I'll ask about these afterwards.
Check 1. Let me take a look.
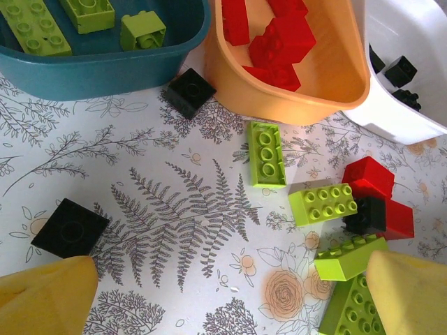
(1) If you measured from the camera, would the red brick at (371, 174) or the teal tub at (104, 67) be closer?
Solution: teal tub
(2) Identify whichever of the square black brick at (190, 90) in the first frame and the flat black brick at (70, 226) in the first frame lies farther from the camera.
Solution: square black brick
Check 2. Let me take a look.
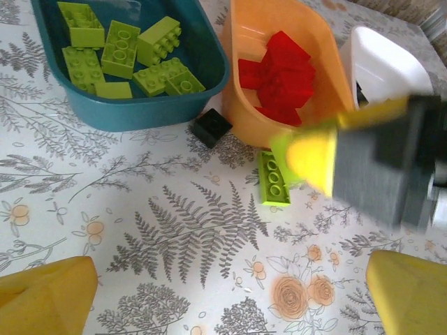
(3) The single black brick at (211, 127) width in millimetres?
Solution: 32
